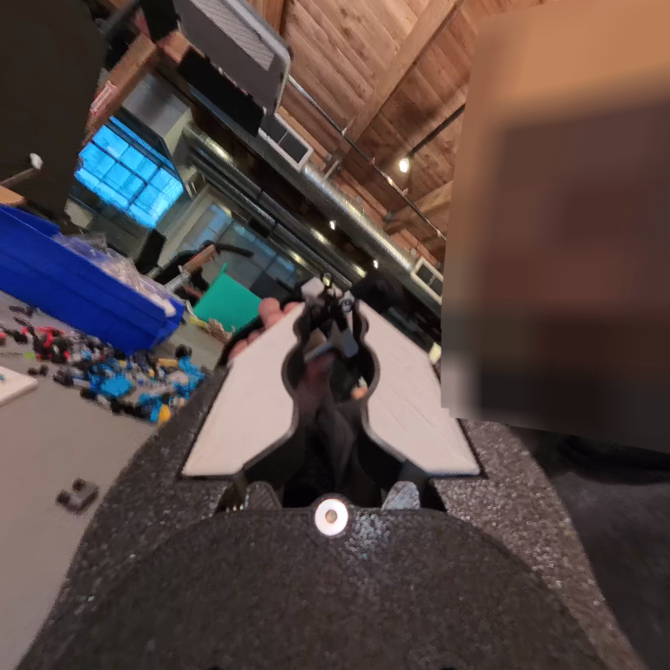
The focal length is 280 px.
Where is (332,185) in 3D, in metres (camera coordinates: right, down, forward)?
(-0.039, -1.960, 3.676)

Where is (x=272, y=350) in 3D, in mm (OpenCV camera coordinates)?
(-22, 6, 100)

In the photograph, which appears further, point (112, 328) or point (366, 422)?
point (112, 328)

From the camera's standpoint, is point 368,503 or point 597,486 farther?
point 368,503

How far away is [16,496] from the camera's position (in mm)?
179

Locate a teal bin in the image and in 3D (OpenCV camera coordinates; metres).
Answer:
[226, 303], at (-0.558, -0.164, 1.446)

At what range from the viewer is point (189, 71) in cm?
72.4

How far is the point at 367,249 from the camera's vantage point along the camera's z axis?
4294 millimetres

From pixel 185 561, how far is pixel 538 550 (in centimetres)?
6.1

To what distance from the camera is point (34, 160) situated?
14.48 inches

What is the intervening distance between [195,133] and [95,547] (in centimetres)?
638.0

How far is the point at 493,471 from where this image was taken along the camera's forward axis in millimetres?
63

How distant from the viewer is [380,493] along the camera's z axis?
394mm

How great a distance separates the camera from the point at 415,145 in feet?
10.56

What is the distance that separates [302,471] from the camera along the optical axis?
0.38m

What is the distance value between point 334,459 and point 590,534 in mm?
254

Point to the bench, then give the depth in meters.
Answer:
[54, 453], 0.224 meters

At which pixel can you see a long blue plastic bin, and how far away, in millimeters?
[80,290], 440 millimeters

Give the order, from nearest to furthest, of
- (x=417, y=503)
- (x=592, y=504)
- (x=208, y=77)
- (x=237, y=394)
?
(x=417, y=503), (x=237, y=394), (x=592, y=504), (x=208, y=77)

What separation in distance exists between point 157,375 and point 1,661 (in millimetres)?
380
